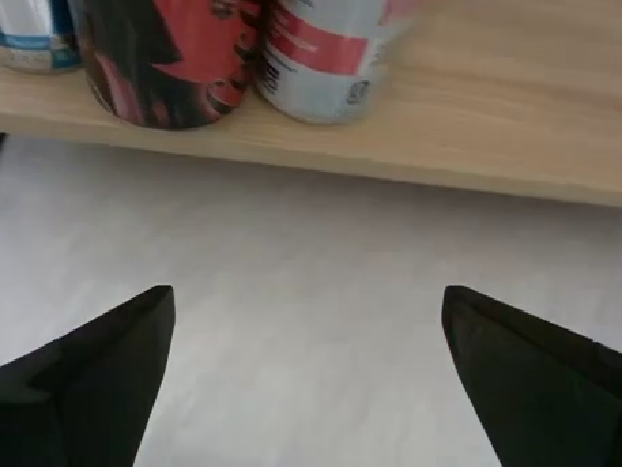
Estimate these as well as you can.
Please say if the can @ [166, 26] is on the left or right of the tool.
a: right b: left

b

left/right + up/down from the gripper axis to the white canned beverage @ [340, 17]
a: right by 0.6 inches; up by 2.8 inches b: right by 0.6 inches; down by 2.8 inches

a

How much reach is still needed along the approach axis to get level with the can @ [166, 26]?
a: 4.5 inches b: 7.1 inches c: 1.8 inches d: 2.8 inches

c

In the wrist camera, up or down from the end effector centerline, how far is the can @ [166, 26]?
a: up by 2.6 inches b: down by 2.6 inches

a

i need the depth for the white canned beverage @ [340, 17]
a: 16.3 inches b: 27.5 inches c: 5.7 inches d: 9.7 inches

c

